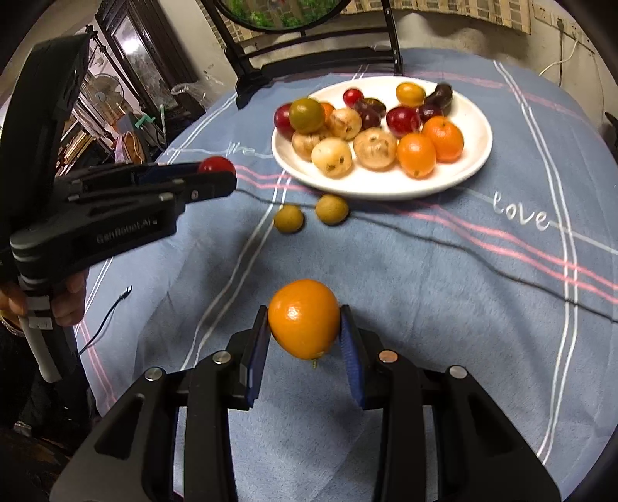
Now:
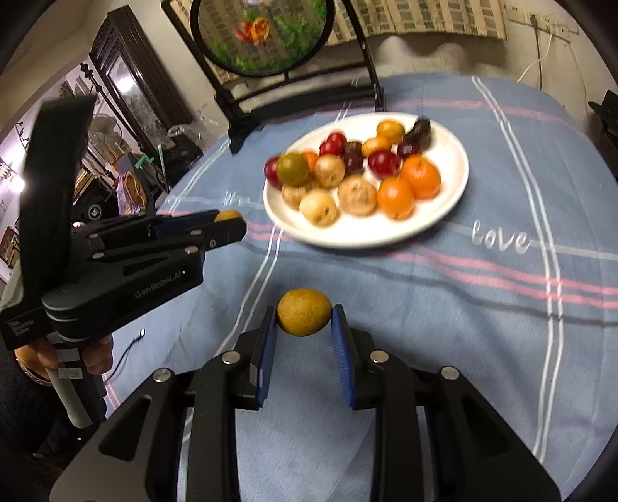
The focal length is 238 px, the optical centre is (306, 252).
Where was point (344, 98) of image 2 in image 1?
[361, 61]
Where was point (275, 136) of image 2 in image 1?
[285, 92]
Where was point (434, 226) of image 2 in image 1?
[456, 188]
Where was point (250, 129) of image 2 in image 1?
[259, 86]
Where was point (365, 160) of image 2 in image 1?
[383, 118]
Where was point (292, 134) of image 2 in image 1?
[304, 91]
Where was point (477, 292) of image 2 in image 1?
[498, 263]
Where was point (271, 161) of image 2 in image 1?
[282, 109]
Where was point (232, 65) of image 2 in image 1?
[247, 19]
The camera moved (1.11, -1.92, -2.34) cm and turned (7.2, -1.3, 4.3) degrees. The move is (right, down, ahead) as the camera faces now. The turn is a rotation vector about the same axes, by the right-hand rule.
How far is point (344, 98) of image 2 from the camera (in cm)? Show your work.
In image 1: (361, 61)
Lens distortion: too large to triangulate
Depth ≈ 40.1 cm
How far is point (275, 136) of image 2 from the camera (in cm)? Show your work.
In image 1: (285, 92)
Lens distortion: too large to triangulate
Depth ≈ 45.2 cm
